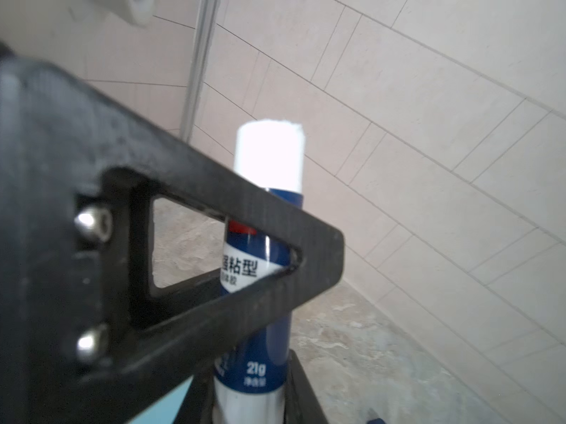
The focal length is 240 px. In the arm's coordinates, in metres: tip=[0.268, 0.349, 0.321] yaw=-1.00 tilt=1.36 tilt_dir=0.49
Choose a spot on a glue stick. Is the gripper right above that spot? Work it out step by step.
Glue stick: pixel (250, 370)
Where the gripper would land: (248, 365)
Error right in the picture ≈ -0.008 m
Error up in the picture ≈ -0.012 m
Picture right, in the arm's axes = (cos(yaw), sin(yaw)) = (cos(-1.00), sin(-1.00)) = (0.540, -0.841)
Picture up, in the arm's axes = (-sin(yaw), cos(yaw)) = (0.841, 0.540)
Move = error right × picture right + error up × picture up = -0.008 × (0.540, -0.841) + (-0.012) × (0.841, 0.540) = (-0.014, 0.000) m
Target = tip + move = (0.268, 0.349) + (-0.014, 0.000) = (0.254, 0.349) m
Length of the move = √((-0.014)² + 0.000²) = 0.014 m
Lined up (within 0.02 m)? 0.014 < 0.02, so yes
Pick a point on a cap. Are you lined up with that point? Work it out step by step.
Cap: pixel (269, 143)
Where the gripper would land: (248, 365)
Error right in the picture ≈ -0.020 m (as if seen from straight overhead; perspective puts the point's pixel right of the landing spot)
Error up in the picture ≈ 0.027 m
Picture right, in the arm's axes = (cos(yaw), sin(yaw)) = (cos(-1.00), sin(-1.00)) = (0.540, -0.841)
Picture up, in the arm's axes = (-sin(yaw), cos(yaw)) = (0.841, 0.540)
Move = error right × picture right + error up × picture up = -0.020 × (0.540, -0.841) + 0.027 × (0.841, 0.540) = (0.012, 0.031) m
Target = tip + move = (0.268, 0.349) + (0.012, 0.031) = (0.280, 0.380) m
Length of the move = √(0.012² + 0.031²) = 0.033 m
Lined up (within 0.02 m)? 0.033 ≥ 0.02, so no
